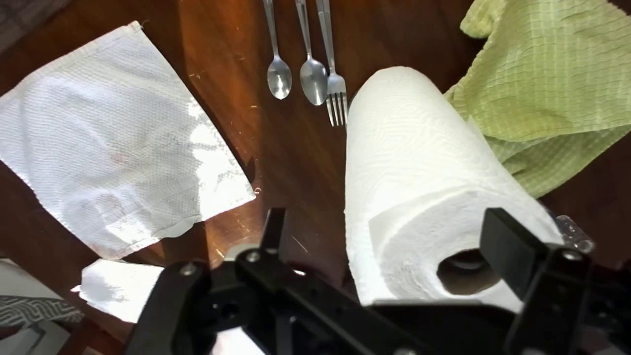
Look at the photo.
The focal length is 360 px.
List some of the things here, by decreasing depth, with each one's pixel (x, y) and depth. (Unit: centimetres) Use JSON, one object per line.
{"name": "white cloth", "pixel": [120, 289], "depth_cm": 60.4}
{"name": "clear plastic object", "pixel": [573, 236], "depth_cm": 59.3}
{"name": "white cloth", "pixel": [106, 136], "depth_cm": 48.1}
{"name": "metal fork", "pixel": [336, 100], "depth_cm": 46.3}
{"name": "metal spoon", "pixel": [313, 77], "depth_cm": 44.2}
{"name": "metal spoon", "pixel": [279, 74], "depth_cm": 43.7}
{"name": "green cloth", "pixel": [548, 89], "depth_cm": 41.4}
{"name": "white paper towel roll", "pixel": [421, 179], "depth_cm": 22.7}

